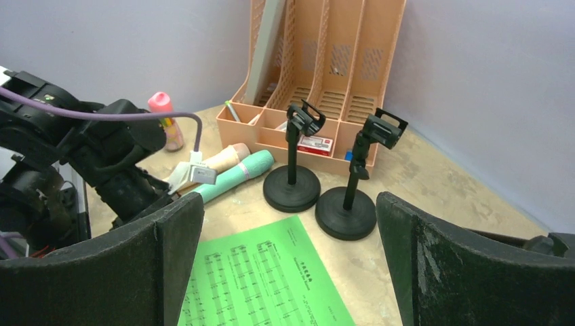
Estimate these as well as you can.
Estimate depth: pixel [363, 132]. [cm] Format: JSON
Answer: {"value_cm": 39.5}
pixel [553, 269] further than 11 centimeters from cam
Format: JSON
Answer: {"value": false}
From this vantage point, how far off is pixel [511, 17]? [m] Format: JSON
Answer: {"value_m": 0.494}
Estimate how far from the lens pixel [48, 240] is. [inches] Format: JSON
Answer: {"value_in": 18.1}
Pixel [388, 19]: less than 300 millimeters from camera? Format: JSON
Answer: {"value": false}
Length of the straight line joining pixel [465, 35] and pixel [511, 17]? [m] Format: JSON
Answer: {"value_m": 0.083}
